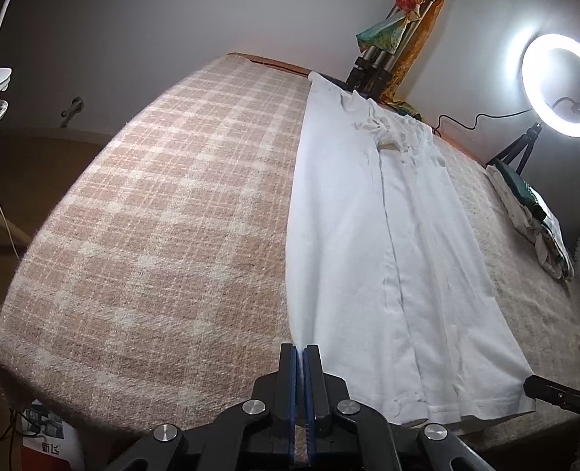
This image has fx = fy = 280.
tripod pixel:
column 378, row 65
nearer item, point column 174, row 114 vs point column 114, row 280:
point column 114, row 280
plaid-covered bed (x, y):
column 162, row 235
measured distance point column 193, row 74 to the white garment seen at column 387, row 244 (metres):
0.38
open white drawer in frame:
false
